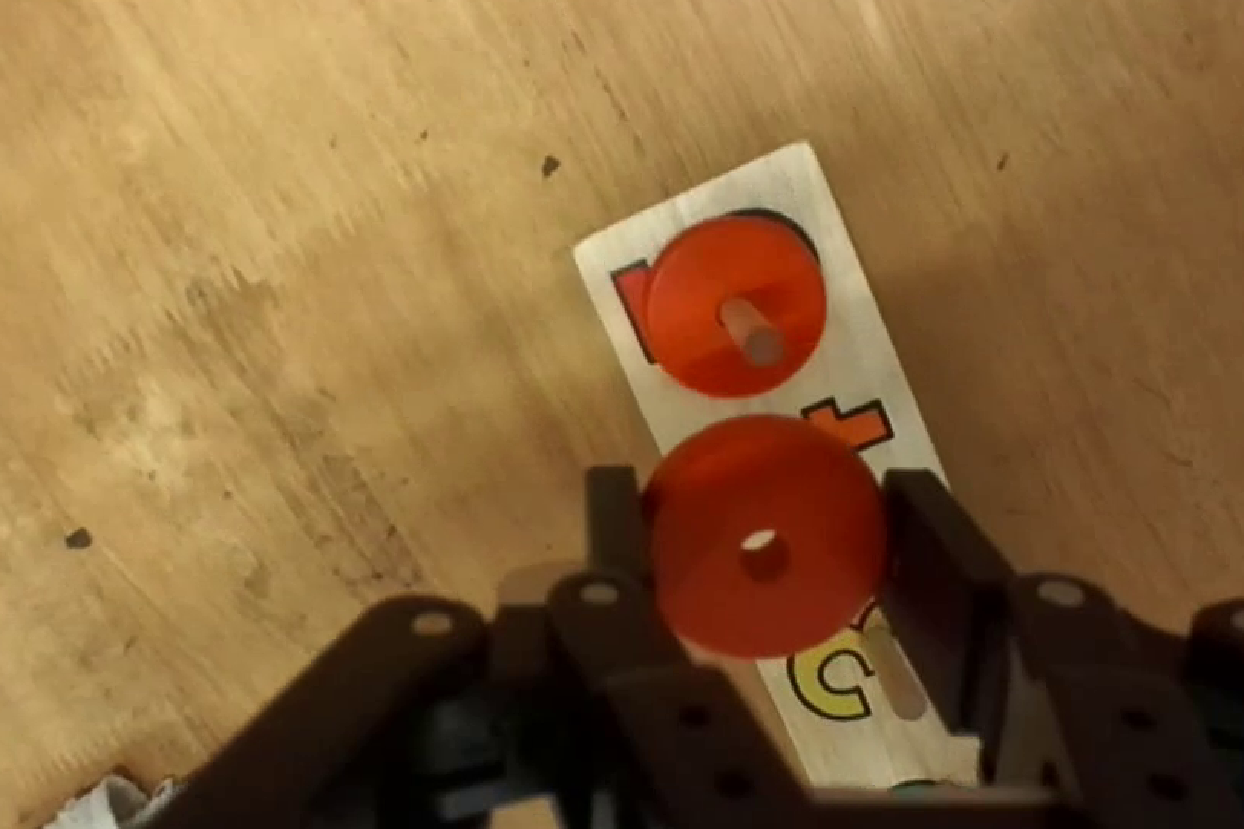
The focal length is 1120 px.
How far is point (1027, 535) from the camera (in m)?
0.25
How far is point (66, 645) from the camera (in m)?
0.28
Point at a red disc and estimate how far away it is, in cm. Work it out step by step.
Location: (763, 501)
Opposite edges: (752, 416), (782, 654)
Size in the image = sqrt((782 - 752)**2 + (654 - 416)**2) = 240 px
Physical size ~ 3.6 cm
Depth = focal length * physical size / size in the image = 1120 * 3.6 / 240 = 16.8 cm
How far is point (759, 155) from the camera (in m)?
0.24
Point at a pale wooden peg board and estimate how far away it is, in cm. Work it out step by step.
Location: (858, 747)
Opposite edges: (637, 402), (877, 305)
Size in the image = sqrt((877 - 637)**2 + (402 - 305)**2) = 259 px
Physical size ~ 5.6 cm
Depth = focal length * physical size / size in the image = 1120 * 5.6 / 259 = 24.2 cm
